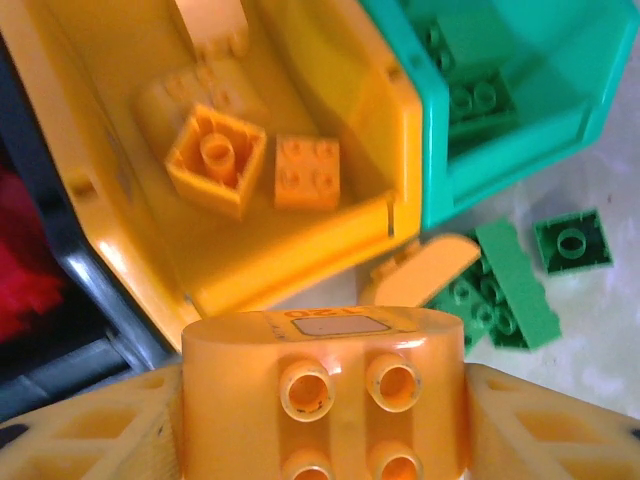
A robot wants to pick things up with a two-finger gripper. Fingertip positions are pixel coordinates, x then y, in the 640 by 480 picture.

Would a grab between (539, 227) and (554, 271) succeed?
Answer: No

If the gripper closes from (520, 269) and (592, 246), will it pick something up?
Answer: Yes

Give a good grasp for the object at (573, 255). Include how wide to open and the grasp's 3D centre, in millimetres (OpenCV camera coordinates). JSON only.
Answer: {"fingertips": [[528, 211], [586, 281]], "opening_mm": 51, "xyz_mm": [135, 4, 221]}

